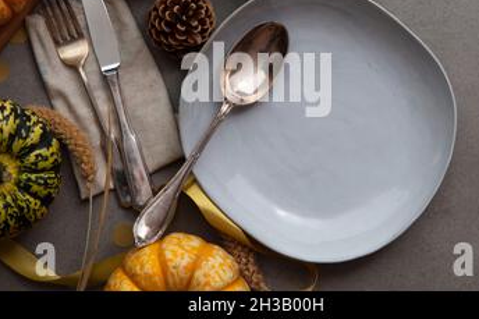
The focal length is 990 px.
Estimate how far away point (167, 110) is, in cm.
81.5
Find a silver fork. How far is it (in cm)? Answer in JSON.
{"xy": [77, 59], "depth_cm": 80.2}
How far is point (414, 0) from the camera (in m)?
0.837
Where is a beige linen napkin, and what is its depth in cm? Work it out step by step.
Location: (134, 87)
Edges: (36, 14), (165, 165)
Size in the image = sqrt((165 - 36)^2 + (165 - 14)^2) = 199 px
True size ≈ 16.2 cm
Depth = focal length * true size / size in the image = 990 * 16.2 / 199 = 80.6 cm
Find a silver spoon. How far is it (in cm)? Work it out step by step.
Location: (234, 95)
Edges: (137, 245), (279, 25)
Size in the image = sqrt((279 - 137)^2 + (245 - 25)^2) = 262 px
True size ≈ 21.2 cm
Depth = focal length * true size / size in the image = 990 * 21.2 / 262 = 80.1 cm
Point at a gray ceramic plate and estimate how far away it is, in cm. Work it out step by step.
Location: (341, 148)
Edges: (283, 251), (380, 9)
Size in the image = sqrt((380 - 283)^2 + (251 - 9)^2) = 261 px
True size ≈ 21.7 cm
Depth = focal length * true size / size in the image = 990 * 21.7 / 261 = 82.3 cm
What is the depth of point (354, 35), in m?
0.825
